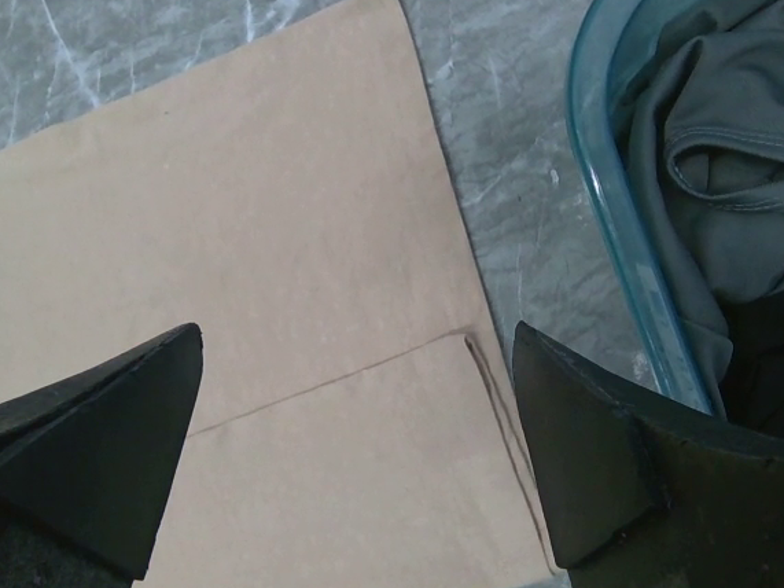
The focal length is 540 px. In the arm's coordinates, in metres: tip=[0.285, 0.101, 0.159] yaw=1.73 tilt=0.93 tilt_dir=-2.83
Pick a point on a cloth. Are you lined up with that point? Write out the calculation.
Cloth: at (711, 151)
Going straight down, the gripper lands at: (423, 317)
Offset right in the picture ≈ 0.126 m
Offset up in the picture ≈ 0.071 m
Picture right, in the arm's axes = (cos(yaw), sin(yaw)) = (cos(1.73), sin(1.73)) = (-0.159, 0.987)
Picture up, in the arm's axes = (-sin(yaw), cos(yaw)) = (-0.987, -0.159)
Move = offset right · picture right + offset up · picture up = 0.126 · (-0.159, 0.987) + 0.071 · (-0.987, -0.159) = (-0.090, 0.113) m
Goal = tip + move = (0.285, 0.101) + (-0.090, 0.113) = (0.195, 0.214) m
Length of the move = √((-0.090)² + 0.113²) = 0.144 m
Lined up (within 0.02 m)? 0.144 ≥ 0.02, so no
